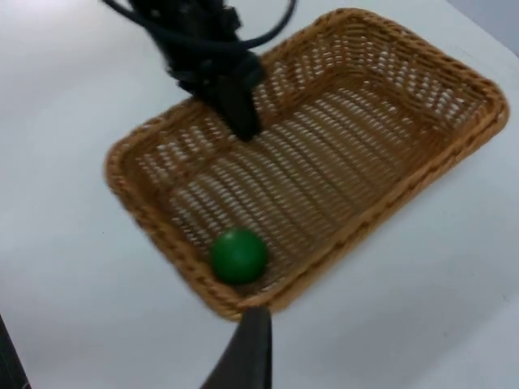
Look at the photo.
Can I get the width of the green ball seen at (238, 255)? In centimeters, please. A rough figure will do. 6 cm.
distance the green ball seen at (238, 255) and the basket seen at (453, 145)
In centimeters, please. A rough figure will do. 21 cm.
Quick one: depth of the green ball seen at (238, 255)? In centimeters, please. A rough figure will do. 45 cm.
